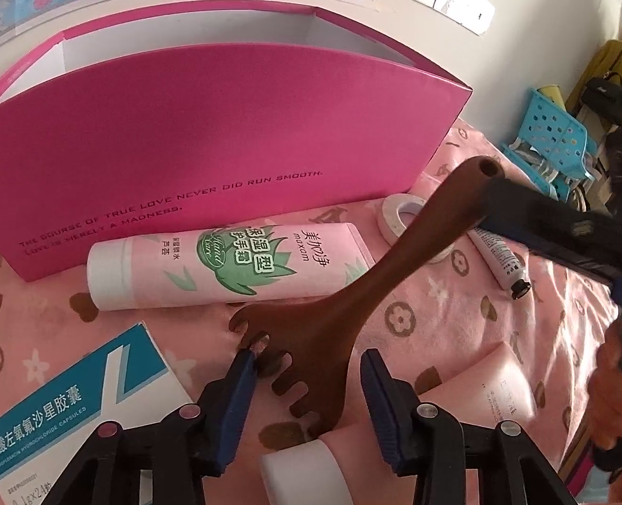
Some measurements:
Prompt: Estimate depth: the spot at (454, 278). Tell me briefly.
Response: About 7.1 in.

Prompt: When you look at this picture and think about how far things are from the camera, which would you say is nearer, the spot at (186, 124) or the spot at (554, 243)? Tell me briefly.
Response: The spot at (554, 243) sits closer.

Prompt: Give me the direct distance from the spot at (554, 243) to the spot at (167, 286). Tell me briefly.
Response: About 5.7 in.

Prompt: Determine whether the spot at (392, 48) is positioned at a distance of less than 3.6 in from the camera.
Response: No.

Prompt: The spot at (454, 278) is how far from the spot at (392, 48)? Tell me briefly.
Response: About 7.6 in, straight-line.

